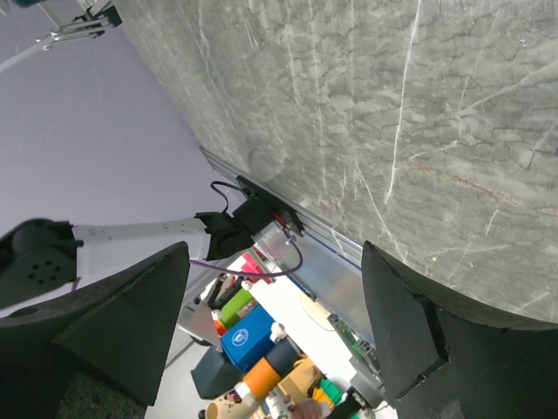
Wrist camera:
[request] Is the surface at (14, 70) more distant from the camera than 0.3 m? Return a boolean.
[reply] True
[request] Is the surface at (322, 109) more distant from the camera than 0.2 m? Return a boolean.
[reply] True
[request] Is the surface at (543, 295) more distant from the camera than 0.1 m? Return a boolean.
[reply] True
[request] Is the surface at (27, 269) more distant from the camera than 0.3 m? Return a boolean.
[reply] True
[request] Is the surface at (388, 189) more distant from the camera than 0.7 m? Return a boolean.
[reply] False
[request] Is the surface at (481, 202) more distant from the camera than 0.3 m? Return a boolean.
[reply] False
